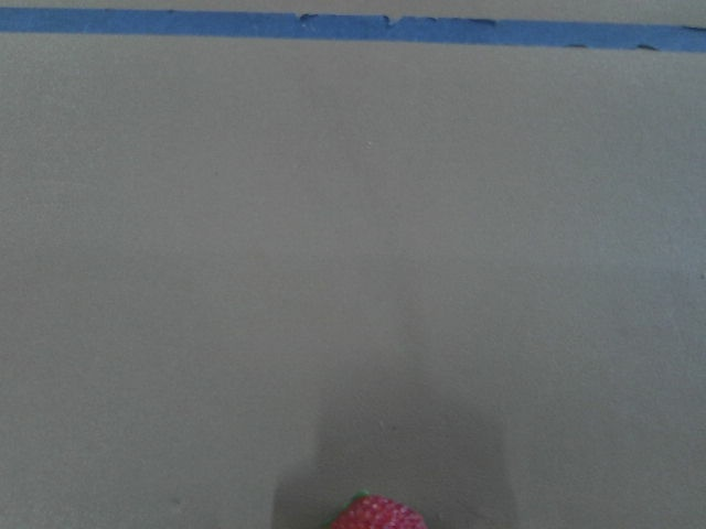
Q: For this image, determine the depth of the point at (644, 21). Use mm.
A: 177 mm
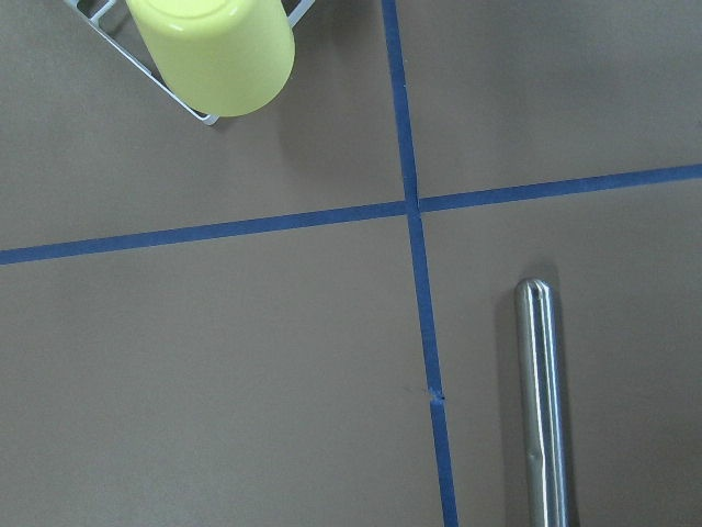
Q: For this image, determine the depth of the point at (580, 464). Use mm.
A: 359 mm
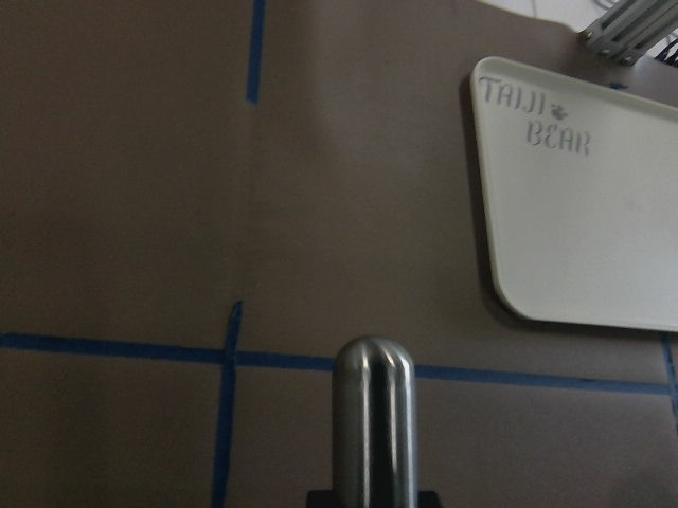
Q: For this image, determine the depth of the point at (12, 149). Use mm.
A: 322 mm
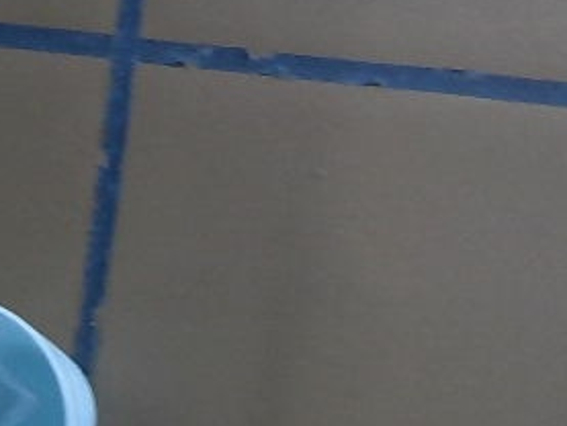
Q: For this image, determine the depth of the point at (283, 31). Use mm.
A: 373 mm
